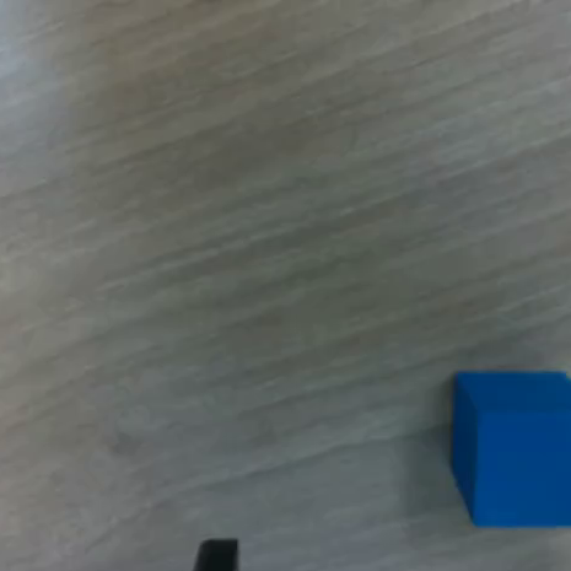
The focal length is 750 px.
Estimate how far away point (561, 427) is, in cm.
15.3
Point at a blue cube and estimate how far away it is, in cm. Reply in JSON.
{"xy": [526, 451], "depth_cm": 15.5}
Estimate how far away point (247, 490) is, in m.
0.187
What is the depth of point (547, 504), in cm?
15.7
